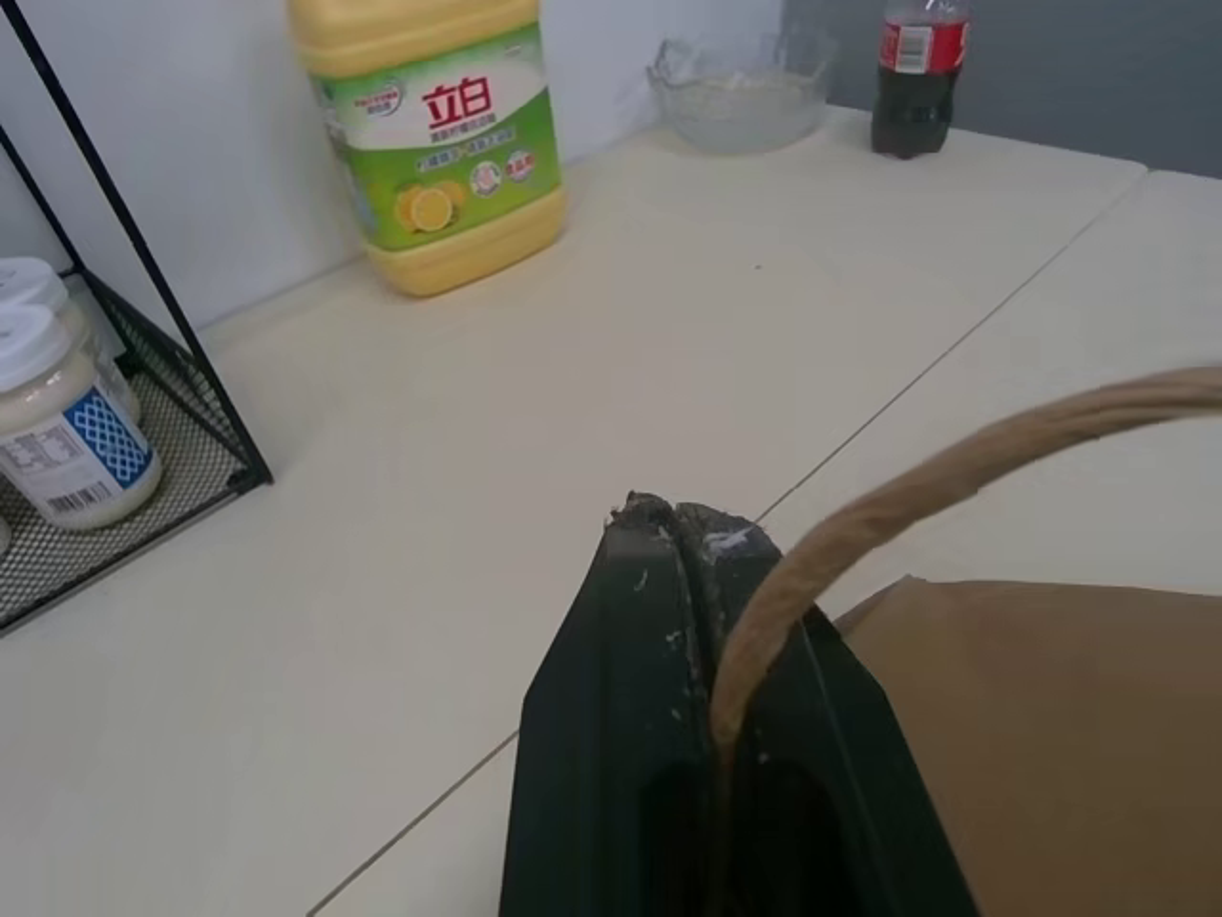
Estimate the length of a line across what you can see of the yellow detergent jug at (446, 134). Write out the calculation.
Actual size ~ 13.8 cm
Endpoints: (337, 150), (553, 120)
Size in the image = sqrt((553 - 337)**2 + (150 - 120)**2) = 218 px
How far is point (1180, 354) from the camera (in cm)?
38.0
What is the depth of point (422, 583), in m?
0.324
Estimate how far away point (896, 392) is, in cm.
38.0
